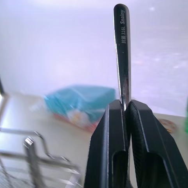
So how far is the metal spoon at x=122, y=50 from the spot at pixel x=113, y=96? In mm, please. 510 millimetres
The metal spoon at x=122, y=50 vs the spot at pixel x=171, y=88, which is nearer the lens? The metal spoon at x=122, y=50
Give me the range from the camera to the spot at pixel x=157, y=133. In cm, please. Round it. 6 centimetres
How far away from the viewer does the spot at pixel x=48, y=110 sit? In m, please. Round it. 0.62 metres
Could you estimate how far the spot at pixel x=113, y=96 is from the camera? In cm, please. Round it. 60 centimetres
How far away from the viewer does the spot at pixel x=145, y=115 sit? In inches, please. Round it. 3 inches
